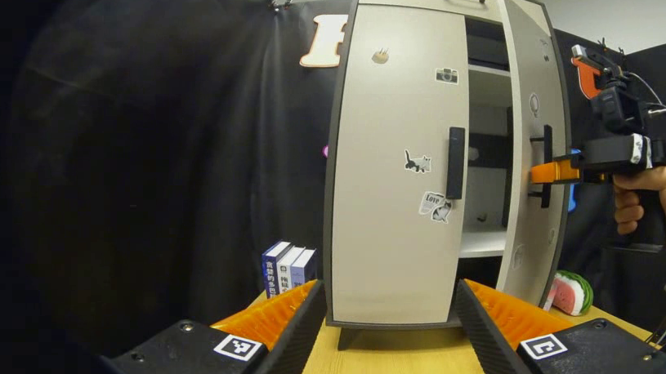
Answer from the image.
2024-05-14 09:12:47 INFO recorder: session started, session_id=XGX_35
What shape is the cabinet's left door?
A tall rectangle

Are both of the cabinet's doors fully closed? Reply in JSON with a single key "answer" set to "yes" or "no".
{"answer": "no"}

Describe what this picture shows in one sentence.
A tall cabinet with pale doors stands on a light wooden surface in front of black curtains, with its right door open and a hand-held gripper with orange fingers at that door's handle.

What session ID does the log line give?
The session ID in the log line is XGX_35.

The watermelon-slice toy at (570,293) — depth in inches?
17.4 inches

